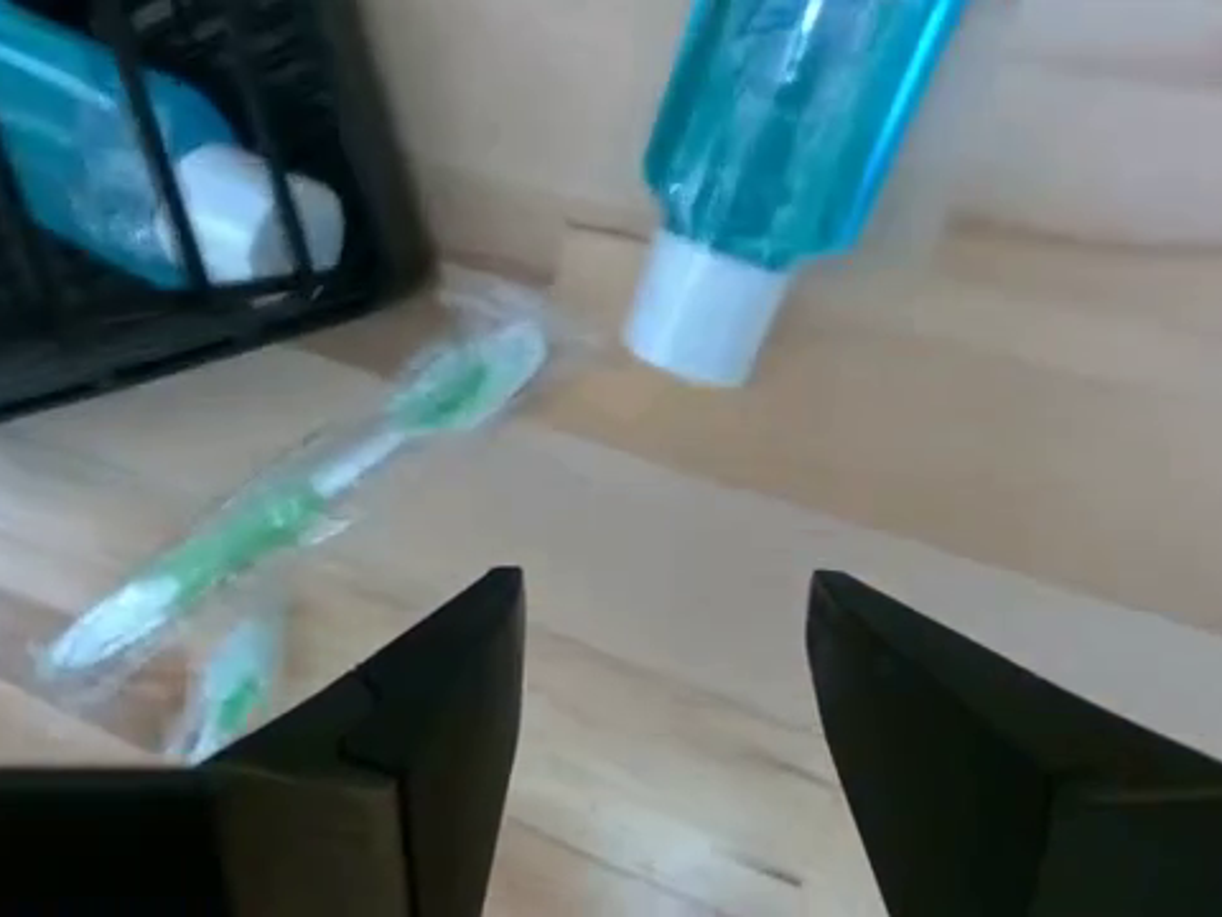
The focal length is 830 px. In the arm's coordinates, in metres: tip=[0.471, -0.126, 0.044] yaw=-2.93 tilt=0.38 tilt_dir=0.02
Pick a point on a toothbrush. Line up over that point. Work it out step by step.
Toothbrush: pixel (482, 370)
Where the gripper would land: (748, 485)
Gap right in the image ≈ -0.054 m
Gap up in the image ≈ 0.019 m
Image right, in the arm's axes = (cos(yaw), sin(yaw)) = (cos(-2.93), sin(-2.93)) = (-0.978, -0.210)
Image up, in the arm's axes = (-sin(yaw), cos(yaw)) = (0.210, -0.978)
Move = gap right · image right + gap up · image up = -0.054 · (-0.978, -0.210) + 0.019 · (0.210, -0.978) = (0.057, -0.007) m
New position = tip + move = (0.471, -0.126) + (0.057, -0.007) = (0.528, -0.133) m
Length of the move = √(0.057² + (-0.007)²) = 0.057 m
Already lined up (within 0.02 m)? 0.057 ≥ 0.02, so no
